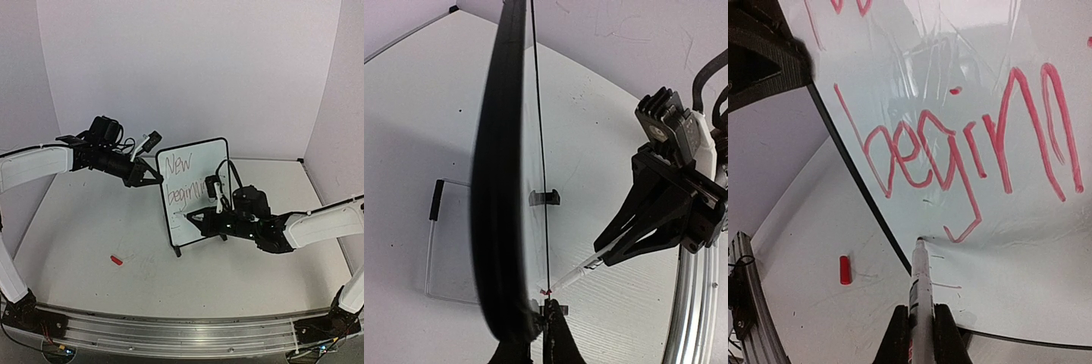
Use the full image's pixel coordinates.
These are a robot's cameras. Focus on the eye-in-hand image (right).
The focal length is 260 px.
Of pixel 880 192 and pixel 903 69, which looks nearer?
pixel 903 69

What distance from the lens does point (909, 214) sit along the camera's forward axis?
13.6 centimetres

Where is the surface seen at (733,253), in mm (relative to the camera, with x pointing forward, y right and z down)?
(545, -450, 178)

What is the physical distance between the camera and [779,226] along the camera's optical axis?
0.518m

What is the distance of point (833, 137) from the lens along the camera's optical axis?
130mm

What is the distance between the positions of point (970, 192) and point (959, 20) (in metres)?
0.068

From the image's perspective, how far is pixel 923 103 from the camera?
9.4cm

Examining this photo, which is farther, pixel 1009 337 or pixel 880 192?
pixel 1009 337

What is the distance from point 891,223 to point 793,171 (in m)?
0.553

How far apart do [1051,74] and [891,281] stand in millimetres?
275

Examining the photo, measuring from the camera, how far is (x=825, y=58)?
0.338 feet

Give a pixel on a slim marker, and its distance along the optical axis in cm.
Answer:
[919, 282], 10.8 cm

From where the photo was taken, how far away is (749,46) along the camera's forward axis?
10.3 cm

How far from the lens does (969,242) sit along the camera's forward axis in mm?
127

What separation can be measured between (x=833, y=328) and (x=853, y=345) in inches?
1.71

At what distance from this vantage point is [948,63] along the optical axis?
0.265ft

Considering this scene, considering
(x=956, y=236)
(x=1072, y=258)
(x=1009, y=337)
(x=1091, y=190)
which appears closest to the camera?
(x=1091, y=190)

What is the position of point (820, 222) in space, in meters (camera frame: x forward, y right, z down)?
(0.437, -0.158, 0.071)
